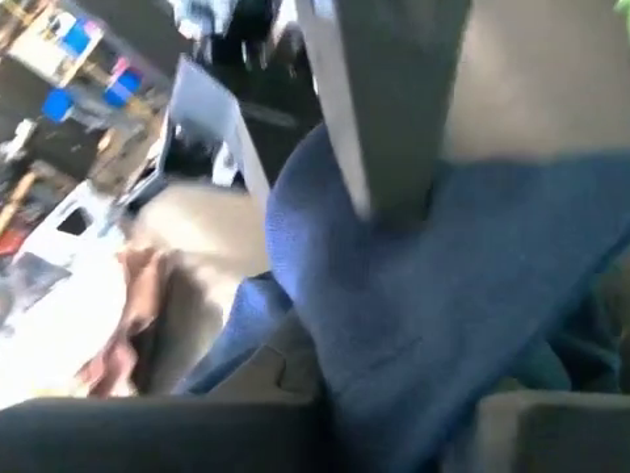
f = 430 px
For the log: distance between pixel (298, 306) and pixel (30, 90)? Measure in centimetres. approx 498.1 cm
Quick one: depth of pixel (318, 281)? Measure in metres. Estimated at 0.077 m.
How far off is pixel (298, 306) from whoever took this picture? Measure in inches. Somewhere near 3.1 in.
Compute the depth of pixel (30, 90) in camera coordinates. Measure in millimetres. It's 4008 mm away.
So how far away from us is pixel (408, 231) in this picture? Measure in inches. Close to 3.0 in.
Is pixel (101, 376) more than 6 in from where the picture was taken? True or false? true
